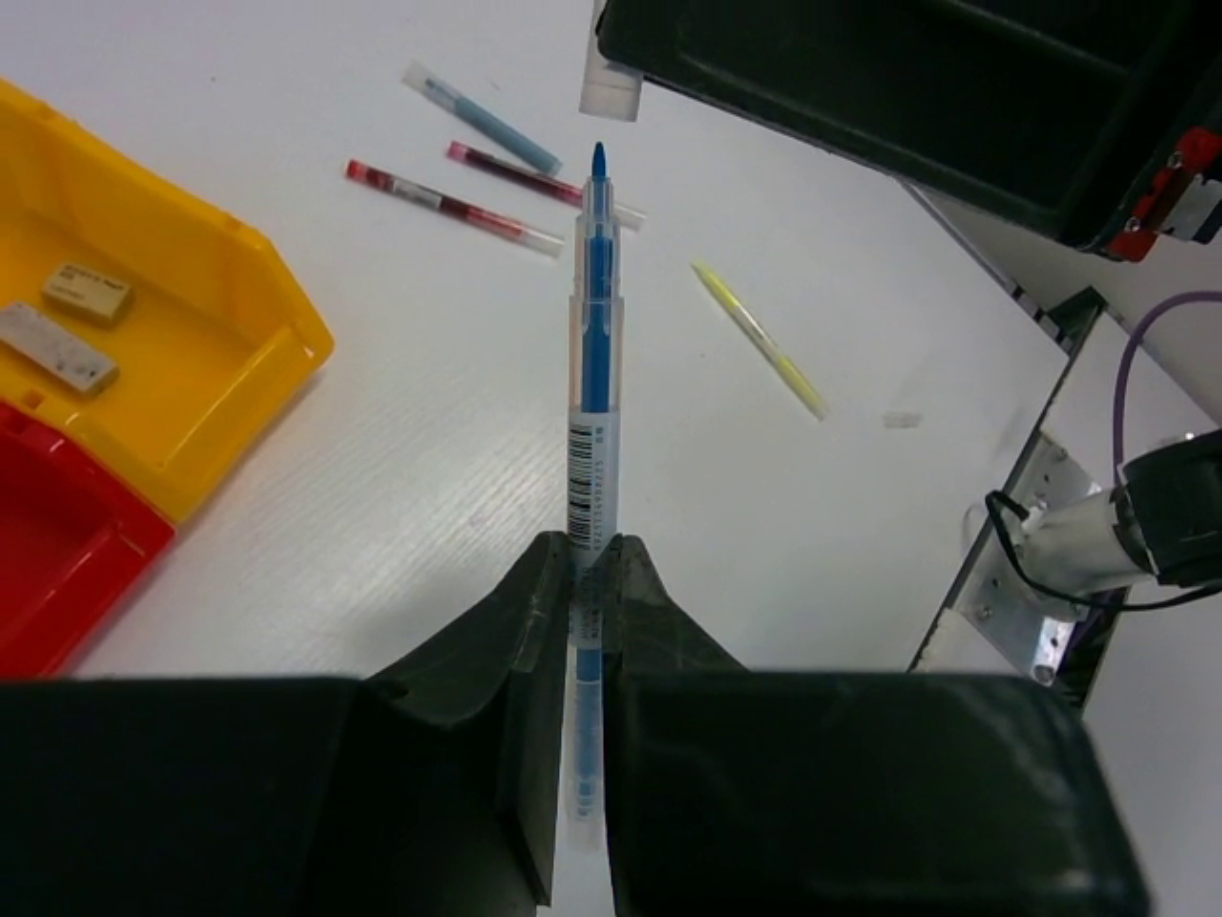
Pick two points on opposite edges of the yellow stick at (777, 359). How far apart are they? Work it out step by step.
Real size: about 14.4 cm
Endpoints: (696, 261), (824, 415)
Size in the image = sqrt((824 - 696)^2 + (415 - 261)^2) = 200 px
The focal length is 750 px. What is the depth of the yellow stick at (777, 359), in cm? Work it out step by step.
Distance from the camera = focal length * real size / size in the image = 750 * 14.4 / 200 = 54.0 cm
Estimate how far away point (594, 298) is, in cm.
13.3
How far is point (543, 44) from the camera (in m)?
0.562
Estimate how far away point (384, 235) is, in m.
0.451
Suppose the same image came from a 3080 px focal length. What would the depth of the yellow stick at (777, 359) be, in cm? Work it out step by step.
Distance from the camera = focal length * real size / size in the image = 3080 * 14.4 / 200 = 221.8 cm
